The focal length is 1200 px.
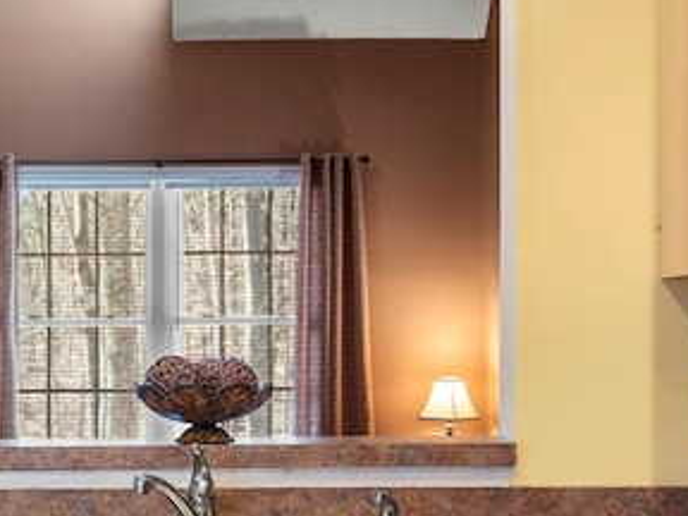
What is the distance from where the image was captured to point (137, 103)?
506cm

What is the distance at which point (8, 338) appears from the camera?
489 centimetres

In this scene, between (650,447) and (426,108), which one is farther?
(426,108)

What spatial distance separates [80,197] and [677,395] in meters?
3.47

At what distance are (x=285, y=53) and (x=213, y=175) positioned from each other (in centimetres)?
60

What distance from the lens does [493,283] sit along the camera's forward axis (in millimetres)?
5070

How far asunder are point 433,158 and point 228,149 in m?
0.87

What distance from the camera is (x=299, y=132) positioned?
16.9 ft

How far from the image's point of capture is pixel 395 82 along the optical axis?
17.1 ft

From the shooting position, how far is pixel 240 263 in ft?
17.0

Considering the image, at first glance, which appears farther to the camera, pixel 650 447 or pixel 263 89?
pixel 263 89

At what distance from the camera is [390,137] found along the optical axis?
5.20 m

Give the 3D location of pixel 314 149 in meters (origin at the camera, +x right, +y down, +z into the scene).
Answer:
(-0.13, -0.46, 5.15)

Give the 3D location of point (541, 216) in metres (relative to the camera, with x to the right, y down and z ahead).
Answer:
(0.32, -0.07, 2.06)

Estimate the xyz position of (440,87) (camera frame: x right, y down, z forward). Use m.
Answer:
(0.40, -0.72, 5.23)

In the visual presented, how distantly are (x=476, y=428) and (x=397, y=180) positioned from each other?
1106mm

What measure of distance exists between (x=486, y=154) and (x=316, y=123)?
720mm

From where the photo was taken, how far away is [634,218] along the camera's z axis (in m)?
2.08

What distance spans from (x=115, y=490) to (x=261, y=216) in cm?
328

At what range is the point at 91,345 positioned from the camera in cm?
511
